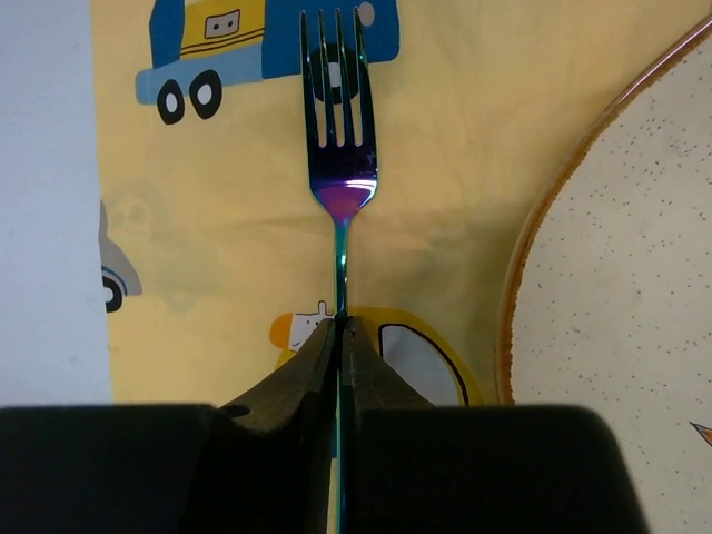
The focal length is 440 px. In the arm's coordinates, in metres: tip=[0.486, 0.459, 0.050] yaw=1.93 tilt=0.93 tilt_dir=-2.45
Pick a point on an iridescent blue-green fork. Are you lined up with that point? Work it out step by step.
Iridescent blue-green fork: pixel (344, 176)
Going straight down, the gripper lands at: (347, 325)
Gap right in the picture ≈ 0.005 m
Gap up in the picture ≈ 0.050 m
Picture right, in the arm's axes = (cos(yaw), sin(yaw)) = (cos(1.93), sin(1.93)) = (-0.352, 0.936)
Picture up, in the arm's axes = (-sin(yaw), cos(yaw)) = (-0.936, -0.352)
Move = gap right * picture right + gap up * picture up = 0.005 * (-0.352, 0.936) + 0.050 * (-0.936, -0.352) = (-0.049, -0.013) m
Target = tip + move = (0.486, 0.459) + (-0.049, -0.013) = (0.437, 0.446) m
Distance to move = sqrt((-0.049)^2 + (-0.013)^2) = 0.051 m
Lined up (within 0.02 m)? 0.051 >= 0.02, so no
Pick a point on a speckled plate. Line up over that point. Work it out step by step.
Speckled plate: pixel (623, 278)
Going straight down, the gripper lands at: (347, 325)
Gap right in the picture ≈ 0.082 m
Gap up in the picture ≈ 0.016 m
Picture right, in the arm's axes = (cos(yaw), sin(yaw)) = (cos(1.93), sin(1.93)) = (-0.352, 0.936)
Picture up, in the arm's axes = (-sin(yaw), cos(yaw)) = (-0.936, -0.352)
Move = gap right * picture right + gap up * picture up = 0.082 * (-0.352, 0.936) + 0.016 * (-0.936, -0.352) = (-0.044, 0.071) m
Target = tip + move = (0.486, 0.459) + (-0.044, 0.071) = (0.442, 0.530) m
Distance to move = sqrt((-0.044)^2 + 0.071^2) = 0.084 m
Already lined up (within 0.02 m)? 0.084 >= 0.02, so no
